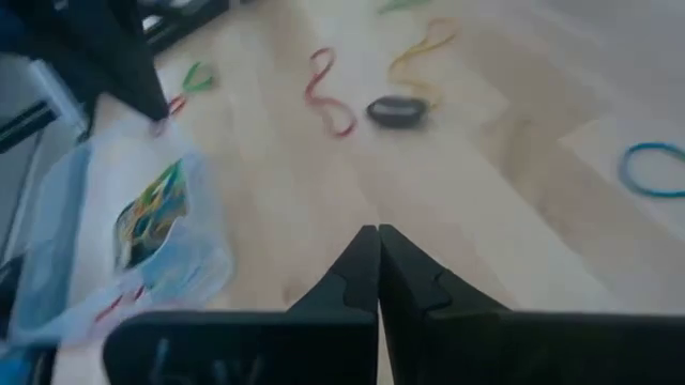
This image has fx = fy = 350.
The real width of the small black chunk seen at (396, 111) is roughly 1.1 inches.
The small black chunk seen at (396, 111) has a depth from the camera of 11.9 inches.
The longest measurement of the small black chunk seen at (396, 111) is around 2.1 inches.
